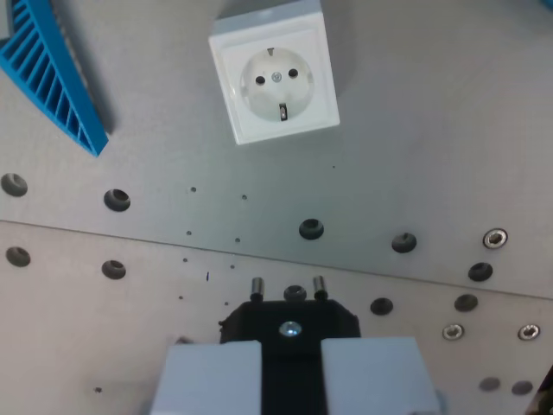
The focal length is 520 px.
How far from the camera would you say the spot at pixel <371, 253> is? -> 39.5 cm
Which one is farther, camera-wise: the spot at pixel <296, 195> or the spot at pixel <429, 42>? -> The spot at pixel <296, 195>
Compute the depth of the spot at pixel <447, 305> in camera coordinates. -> 42.0 cm
